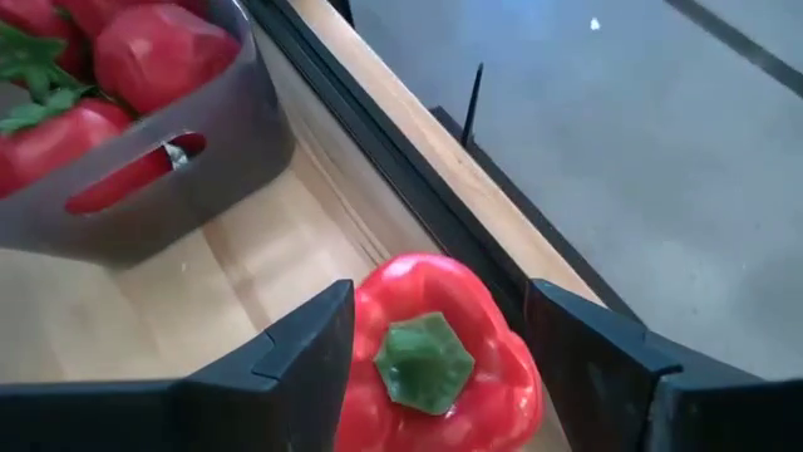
To get the tool pointing straight at the red bell pepper at (x=424, y=403), which way do I go and by how much? Use a full sentence.
The in-plane displacement between the gripper axis and the red bell pepper at (x=424, y=403) amounts to 0.6 cm to the left and 2.8 cm down.

